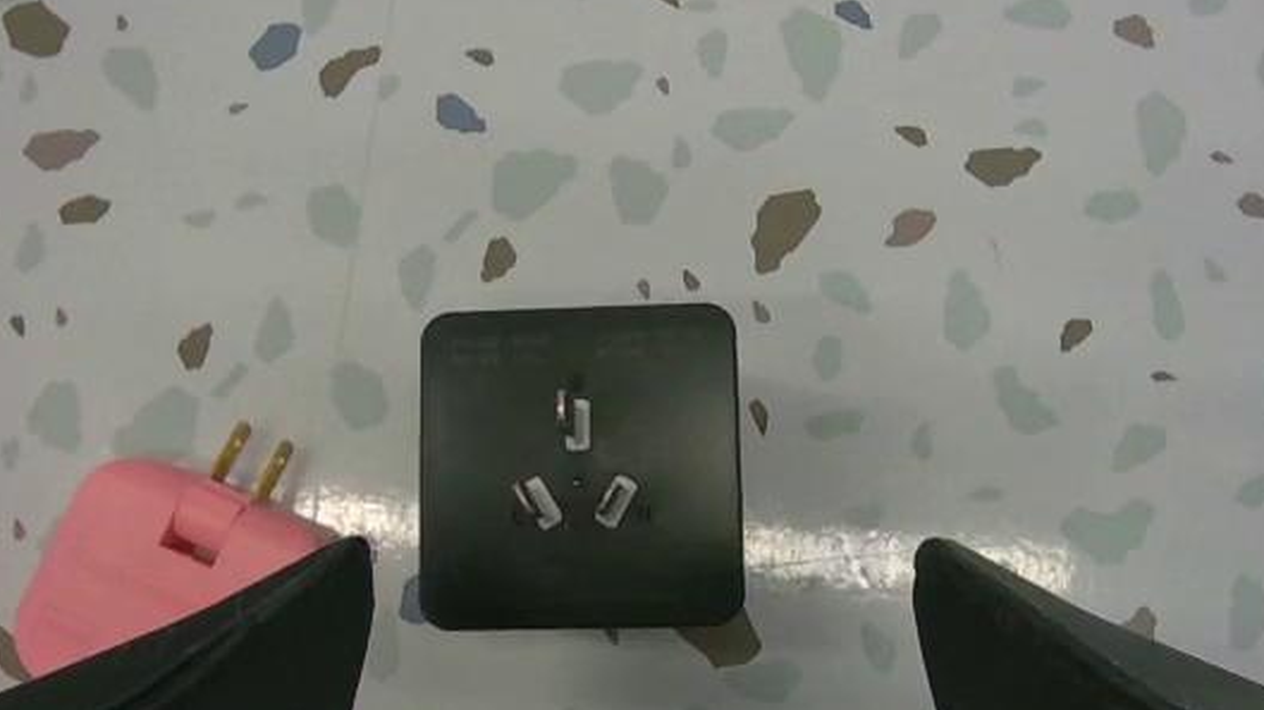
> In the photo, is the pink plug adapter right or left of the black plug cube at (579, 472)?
Left
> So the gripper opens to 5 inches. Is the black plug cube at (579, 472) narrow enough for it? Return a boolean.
True
